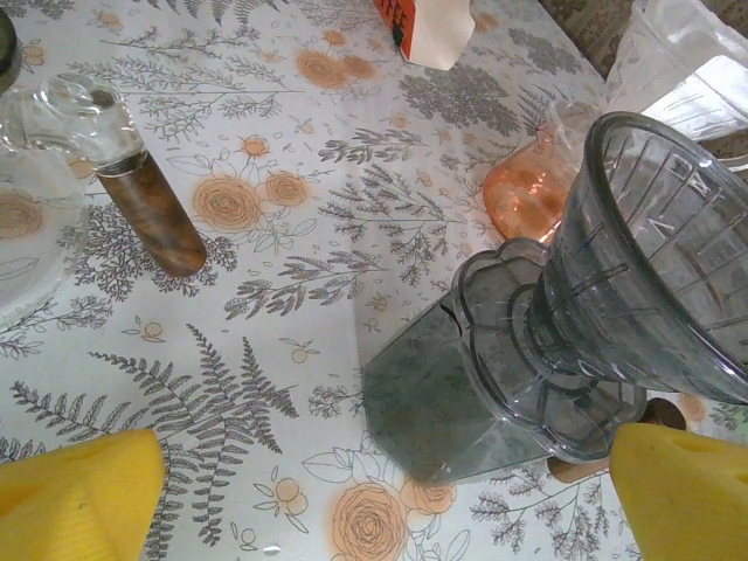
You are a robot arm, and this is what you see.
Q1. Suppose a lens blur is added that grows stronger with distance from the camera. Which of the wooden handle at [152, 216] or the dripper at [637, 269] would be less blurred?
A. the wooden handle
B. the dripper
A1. B. the dripper

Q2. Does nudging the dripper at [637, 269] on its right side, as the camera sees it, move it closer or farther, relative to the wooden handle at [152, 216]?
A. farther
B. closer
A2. B. closer

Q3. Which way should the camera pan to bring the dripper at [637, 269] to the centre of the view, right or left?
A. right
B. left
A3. A. right

